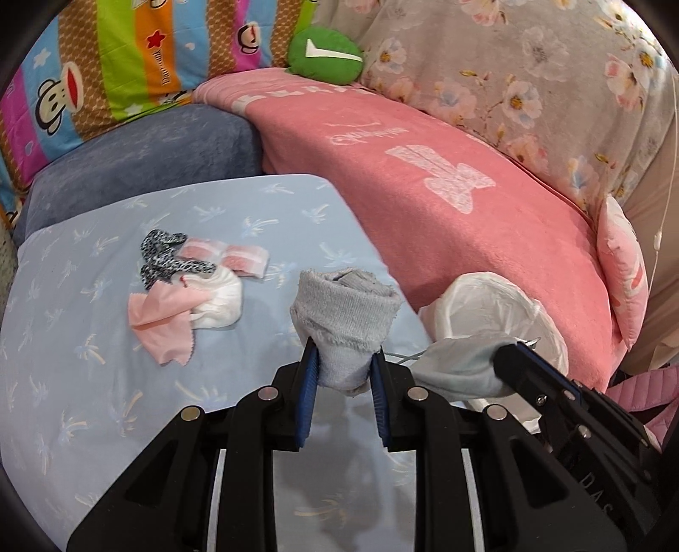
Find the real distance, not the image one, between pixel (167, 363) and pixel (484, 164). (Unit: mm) roughly 828 mm
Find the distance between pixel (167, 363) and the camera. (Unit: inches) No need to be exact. roughly 8 in
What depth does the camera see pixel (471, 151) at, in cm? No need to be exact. roughly 68 cm
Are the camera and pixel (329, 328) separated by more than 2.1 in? yes
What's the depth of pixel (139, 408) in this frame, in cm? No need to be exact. roughly 17 cm
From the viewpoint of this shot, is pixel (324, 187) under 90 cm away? yes
